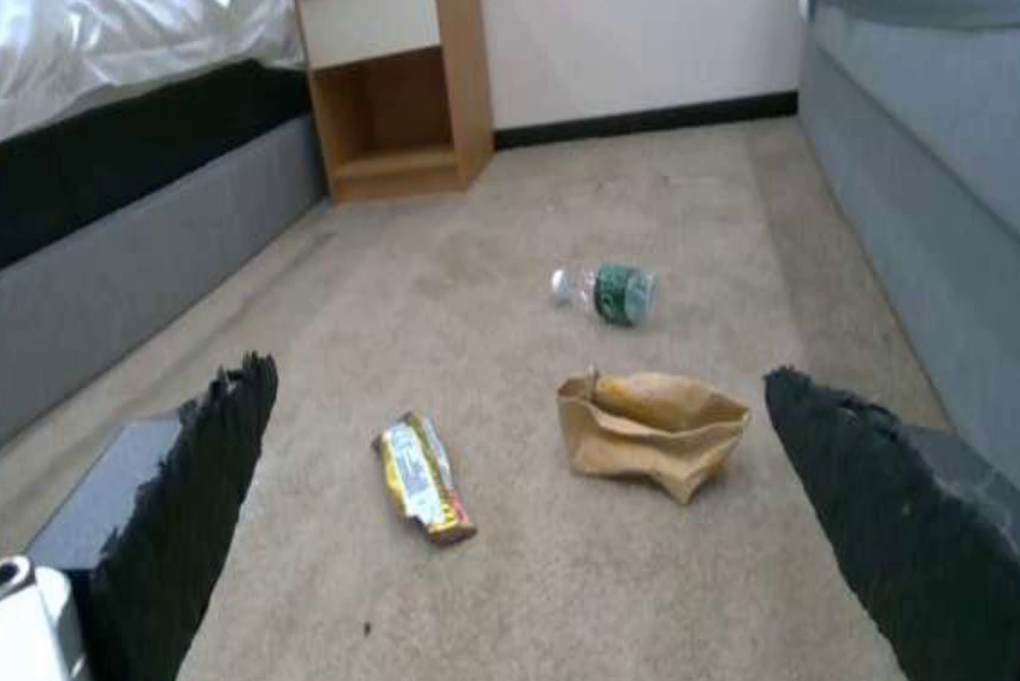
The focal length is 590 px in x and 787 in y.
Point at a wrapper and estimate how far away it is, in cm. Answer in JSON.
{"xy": [424, 477], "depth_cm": 63.4}
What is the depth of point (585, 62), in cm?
164.2
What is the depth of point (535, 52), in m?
1.675
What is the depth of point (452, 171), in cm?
153.7
